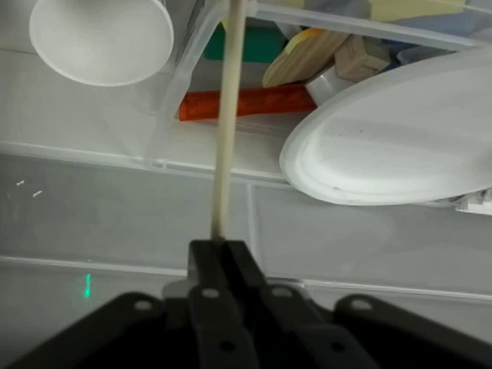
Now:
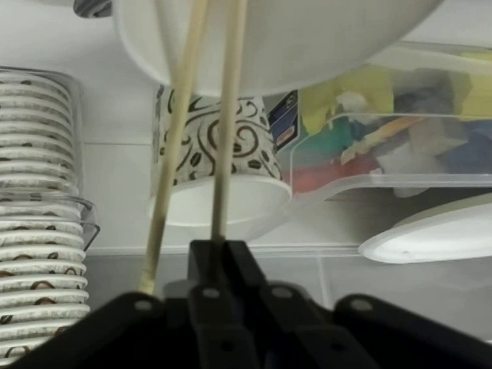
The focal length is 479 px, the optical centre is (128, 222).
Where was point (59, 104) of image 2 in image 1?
out of view
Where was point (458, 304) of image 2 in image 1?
[393, 256]
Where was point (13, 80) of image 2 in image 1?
out of view
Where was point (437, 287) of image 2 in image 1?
[372, 236]
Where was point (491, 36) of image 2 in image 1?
out of view
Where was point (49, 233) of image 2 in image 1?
out of view
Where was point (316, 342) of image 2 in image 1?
on the gripper
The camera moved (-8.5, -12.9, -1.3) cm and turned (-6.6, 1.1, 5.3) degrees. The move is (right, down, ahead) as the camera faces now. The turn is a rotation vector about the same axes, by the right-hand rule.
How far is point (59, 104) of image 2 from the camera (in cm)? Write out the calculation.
In image 1: out of view, so can't triangulate
Depth ~ 34.0 cm
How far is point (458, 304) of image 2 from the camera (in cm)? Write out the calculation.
In image 1: (393, 256)
Lens distortion: small
With the camera's turn undone = (393, 256) rotated by (6.6, -1.1, -5.3) degrees = (381, 177)
Disparity in y = 177 - 304 = -127 px
Pixels from centre = 177 - 222 = -45 px
Depth = (focal length * move down - pixels from centre * move ahead) / disparity = (479 * (-12.9) - (-45) * (-1.3)) / (-127) = (-6179.1 - 58.5) / (-127) = -6237.6 / (-127) = 49.1 cm
